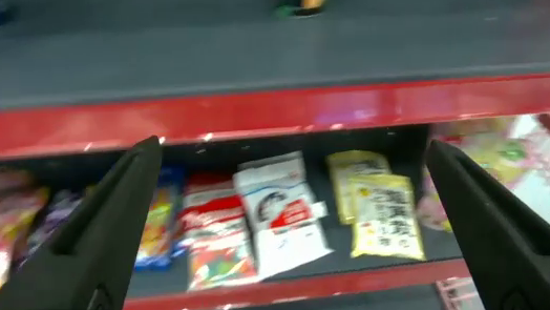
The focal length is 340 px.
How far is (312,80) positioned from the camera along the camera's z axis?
0.32m

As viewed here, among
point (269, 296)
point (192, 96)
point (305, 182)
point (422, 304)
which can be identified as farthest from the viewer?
point (422, 304)

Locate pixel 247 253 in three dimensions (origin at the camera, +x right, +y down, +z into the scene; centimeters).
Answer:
(-5.1, 18.1, 62.5)

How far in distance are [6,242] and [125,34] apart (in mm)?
490

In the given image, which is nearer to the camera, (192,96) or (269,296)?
(192,96)

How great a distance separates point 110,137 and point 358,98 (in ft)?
0.76

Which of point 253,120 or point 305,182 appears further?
point 305,182

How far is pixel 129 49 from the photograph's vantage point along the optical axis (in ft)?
1.24

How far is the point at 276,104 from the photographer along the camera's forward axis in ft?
1.05

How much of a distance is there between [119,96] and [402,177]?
611mm

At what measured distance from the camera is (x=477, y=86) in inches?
13.04

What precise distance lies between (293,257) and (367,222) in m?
0.16

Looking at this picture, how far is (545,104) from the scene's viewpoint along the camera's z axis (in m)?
0.35

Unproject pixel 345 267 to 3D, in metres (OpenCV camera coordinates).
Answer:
(0.130, 0.207, 0.629)

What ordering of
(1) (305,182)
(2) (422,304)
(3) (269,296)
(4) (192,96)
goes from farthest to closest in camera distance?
(2) (422,304), (1) (305,182), (3) (269,296), (4) (192,96)

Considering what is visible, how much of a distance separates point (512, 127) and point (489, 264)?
2.325 feet

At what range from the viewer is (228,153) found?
775mm

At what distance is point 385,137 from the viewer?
2.631ft

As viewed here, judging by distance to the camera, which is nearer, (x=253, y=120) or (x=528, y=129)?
(x=253, y=120)

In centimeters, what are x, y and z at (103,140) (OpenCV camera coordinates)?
(-15.8, -1.3, 31.5)

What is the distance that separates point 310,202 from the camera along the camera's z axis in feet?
2.23

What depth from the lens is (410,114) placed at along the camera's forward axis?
33.3cm

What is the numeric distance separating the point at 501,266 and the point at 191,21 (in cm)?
42.2
